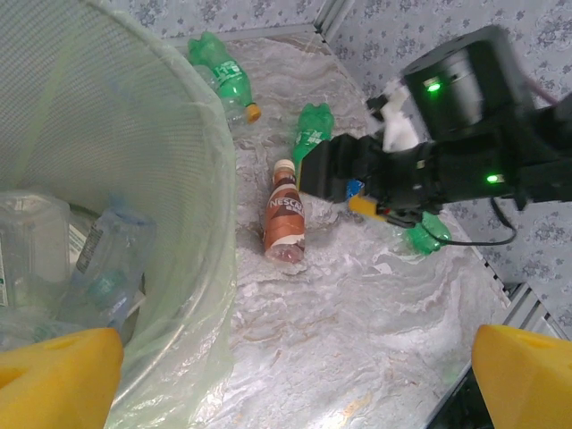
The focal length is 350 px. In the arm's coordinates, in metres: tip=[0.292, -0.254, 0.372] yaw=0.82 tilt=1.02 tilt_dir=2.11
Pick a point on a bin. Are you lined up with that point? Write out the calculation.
Bin: pixel (134, 107)
Going straight down, the gripper lands at: (222, 373)
Error right in the picture ~ -0.070 m
Error up in the picture ~ 0.171 m
Picture right, in the arm's axes = (cos(yaw), sin(yaw)) = (cos(0.82), sin(0.82)) = (0.682, 0.731)
Picture up, in the arm's axes = (-sin(yaw), cos(yaw)) = (-0.731, 0.682)
Move = error right * picture right + error up * picture up = -0.070 * (0.682, 0.731) + 0.171 * (-0.731, 0.682) = (-0.173, 0.065) m
Target = tip + move = (0.292, -0.254) + (-0.173, 0.065) = (0.119, -0.189) m
Length of the move = sqrt((-0.173)**2 + 0.065**2) = 0.185 m
Lined up (within 0.02 m)? 0.185 >= 0.02, so no
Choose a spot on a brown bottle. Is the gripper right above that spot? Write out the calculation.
Brown bottle: pixel (285, 222)
Going straight down, the gripper lands at: (222, 373)
Error right in the picture ~ 0.117 m
Error up in the picture ~ 0.205 m
Picture right, in the arm's axes = (cos(yaw), sin(yaw)) = (cos(0.82), sin(0.82)) = (0.682, 0.731)
Picture up, in the arm's axes = (-sin(yaw), cos(yaw)) = (-0.731, 0.682)
Move = error right * picture right + error up * picture up = 0.117 * (0.682, 0.731) + 0.205 * (-0.731, 0.682) = (-0.070, 0.225) m
Target = tip + move = (0.292, -0.254) + (-0.070, 0.225) = (0.222, -0.029) m
Length of the move = sqrt((-0.070)**2 + 0.225**2) = 0.236 m
Lined up (within 0.02 m)? 0.236 >= 0.02, so no
